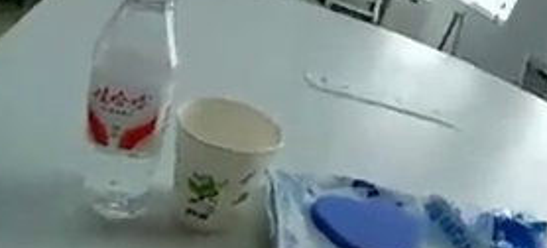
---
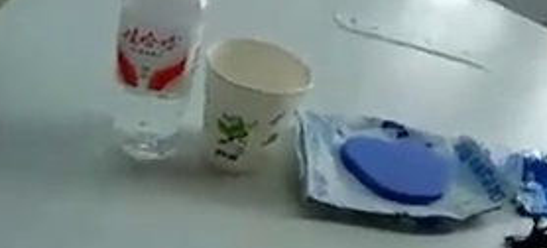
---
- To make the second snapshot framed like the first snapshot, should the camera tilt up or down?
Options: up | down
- up
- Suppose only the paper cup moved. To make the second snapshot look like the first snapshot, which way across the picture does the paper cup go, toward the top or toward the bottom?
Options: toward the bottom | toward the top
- toward the bottom
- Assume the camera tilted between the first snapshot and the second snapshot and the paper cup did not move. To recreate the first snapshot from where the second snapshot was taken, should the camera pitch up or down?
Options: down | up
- up
